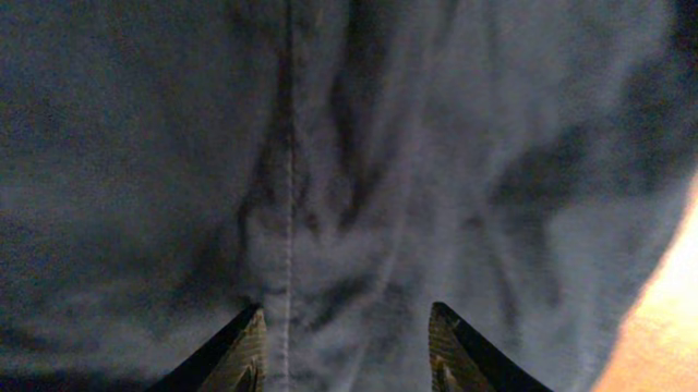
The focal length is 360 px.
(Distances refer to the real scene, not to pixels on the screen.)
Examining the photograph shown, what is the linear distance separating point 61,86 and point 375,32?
94 millimetres

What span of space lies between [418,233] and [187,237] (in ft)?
0.255

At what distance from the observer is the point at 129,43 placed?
0.102 meters

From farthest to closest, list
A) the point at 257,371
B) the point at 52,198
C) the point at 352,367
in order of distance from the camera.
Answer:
the point at 352,367 → the point at 52,198 → the point at 257,371

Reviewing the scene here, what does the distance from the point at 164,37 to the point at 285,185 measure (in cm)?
5.6

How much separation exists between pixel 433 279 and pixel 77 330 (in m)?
0.127

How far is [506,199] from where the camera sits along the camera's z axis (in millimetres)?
122

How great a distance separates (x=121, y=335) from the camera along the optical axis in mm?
124

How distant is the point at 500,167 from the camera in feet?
0.393

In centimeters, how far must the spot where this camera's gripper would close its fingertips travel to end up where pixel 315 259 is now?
3.1

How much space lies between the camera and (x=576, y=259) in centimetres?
12.8

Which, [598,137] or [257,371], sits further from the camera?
[598,137]

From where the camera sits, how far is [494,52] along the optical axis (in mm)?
109

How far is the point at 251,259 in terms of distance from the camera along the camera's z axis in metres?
0.120

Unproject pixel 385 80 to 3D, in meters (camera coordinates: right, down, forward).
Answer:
(0.011, -0.036, 0.109)

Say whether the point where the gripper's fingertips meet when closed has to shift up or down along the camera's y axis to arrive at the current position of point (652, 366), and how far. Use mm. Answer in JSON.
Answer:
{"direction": "down", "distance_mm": 36}

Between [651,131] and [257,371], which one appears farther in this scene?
[651,131]

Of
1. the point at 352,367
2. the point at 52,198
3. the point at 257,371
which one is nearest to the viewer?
the point at 257,371

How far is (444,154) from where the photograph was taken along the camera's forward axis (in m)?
0.117

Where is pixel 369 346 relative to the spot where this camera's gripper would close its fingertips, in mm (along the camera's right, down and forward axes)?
(8, 22, 36)

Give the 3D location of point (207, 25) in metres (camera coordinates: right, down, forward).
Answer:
(-0.041, -0.050, 0.102)

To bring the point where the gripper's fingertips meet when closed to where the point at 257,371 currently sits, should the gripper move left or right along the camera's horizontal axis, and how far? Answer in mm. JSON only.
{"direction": "left", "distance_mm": 22}

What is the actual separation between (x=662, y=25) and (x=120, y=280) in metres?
0.196

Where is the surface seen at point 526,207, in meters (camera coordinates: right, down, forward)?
(0.061, 0.004, 0.123)

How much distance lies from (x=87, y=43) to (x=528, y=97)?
0.134 m

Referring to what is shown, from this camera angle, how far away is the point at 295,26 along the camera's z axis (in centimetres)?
10.4
